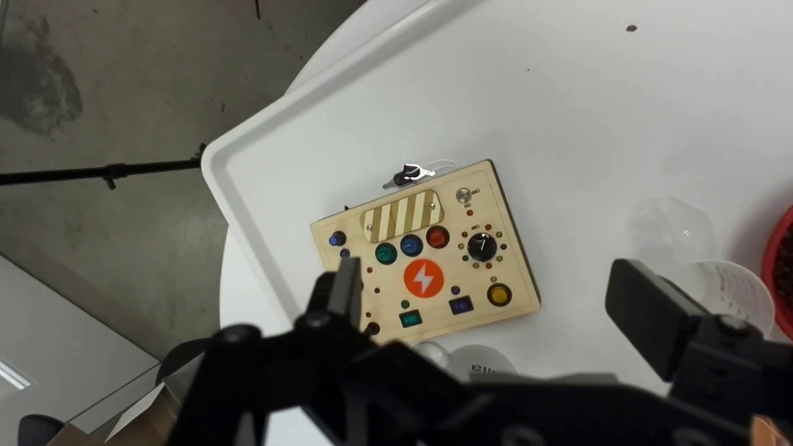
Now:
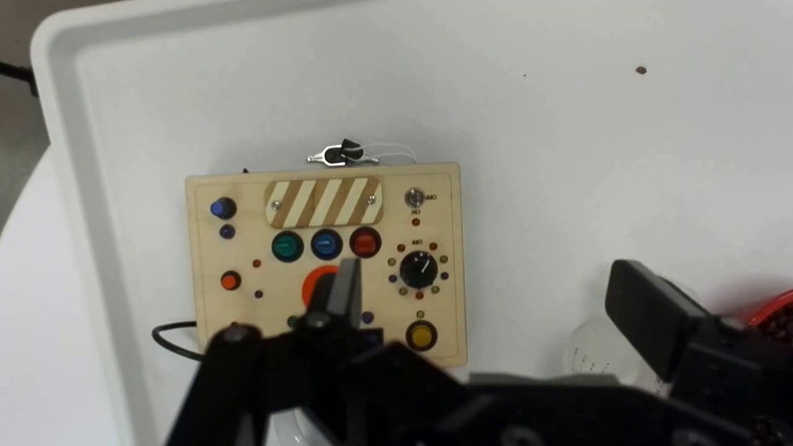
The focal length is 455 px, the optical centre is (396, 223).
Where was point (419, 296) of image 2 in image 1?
[488, 266]
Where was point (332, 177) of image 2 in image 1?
[400, 198]
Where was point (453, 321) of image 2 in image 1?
[520, 279]
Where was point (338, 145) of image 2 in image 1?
[401, 170]
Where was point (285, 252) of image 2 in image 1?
[385, 258]
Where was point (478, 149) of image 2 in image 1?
[507, 140]
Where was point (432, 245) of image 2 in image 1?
[487, 226]
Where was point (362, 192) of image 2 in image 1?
[423, 202]
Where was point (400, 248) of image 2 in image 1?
[464, 234]
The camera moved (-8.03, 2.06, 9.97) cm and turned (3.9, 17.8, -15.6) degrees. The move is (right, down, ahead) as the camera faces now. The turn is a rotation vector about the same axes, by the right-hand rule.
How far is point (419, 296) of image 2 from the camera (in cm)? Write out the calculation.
Same point in image 1: (488, 266)
Lens distortion: small
With the camera's turn undone = (488, 266) rotated by (-3.9, -17.8, 15.6) degrees = (328, 301)
Shift in x = 328 − 419 = -91 px
Pixels from centre = 328 − 396 = -68 px
Depth = (focal length × move right − pixels from centre × move ahead) / shift = (455 × (-8.03) − (-68) × 9.97) / (-91) = (-3653.65 − (-677.96)) / (-91) = -2975.69 / (-91) = 32.7 cm
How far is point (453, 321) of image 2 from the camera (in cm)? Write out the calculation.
Same point in image 1: (520, 279)
Lens distortion: small
With the camera's turn undone = (520, 279) rotated by (-3.9, -17.8, 15.6) degrees = (355, 320)
Shift in x = 355 − 453 = -98 px
Pixels from centre = 355 − 396 = -41 px
Depth = (focal length × move right − pixels from centre × move ahead) / shift = (455 × (-8.03) − (-41) × 9.97) / (-98) = (-3653.65 − (-408.77)) / (-98) = -3244.88 / (-98) = 33.1 cm
